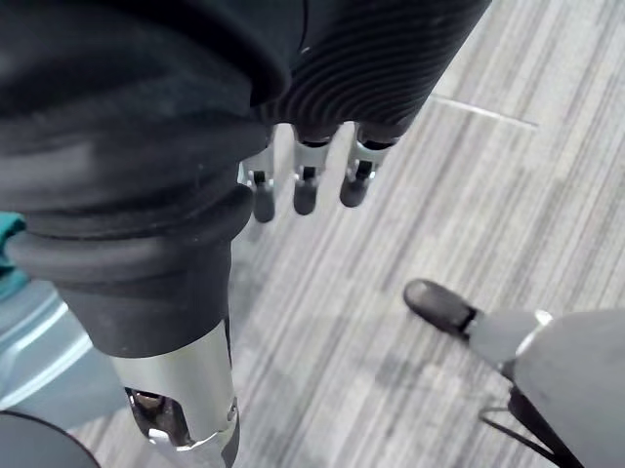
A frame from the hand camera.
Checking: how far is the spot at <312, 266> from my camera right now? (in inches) Somewhere near 24.5 inches.
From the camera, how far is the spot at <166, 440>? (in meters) About 0.067 meters.
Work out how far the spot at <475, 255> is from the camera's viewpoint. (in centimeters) Its depth is about 55.6 centimeters.
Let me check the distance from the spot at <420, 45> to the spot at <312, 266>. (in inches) Looks like 22.1 inches.
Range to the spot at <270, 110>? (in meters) About 0.085 meters.
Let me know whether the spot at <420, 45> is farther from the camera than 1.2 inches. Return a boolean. True
